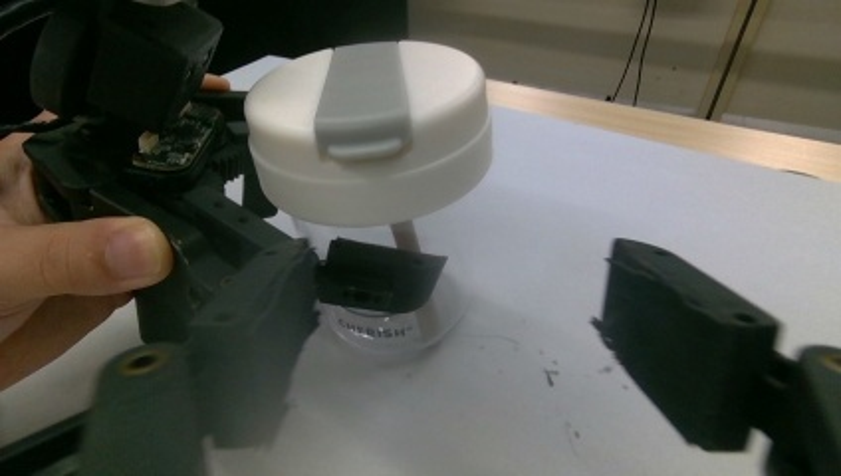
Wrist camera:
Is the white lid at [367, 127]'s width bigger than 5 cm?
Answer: yes
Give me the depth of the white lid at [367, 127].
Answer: 0.11 m
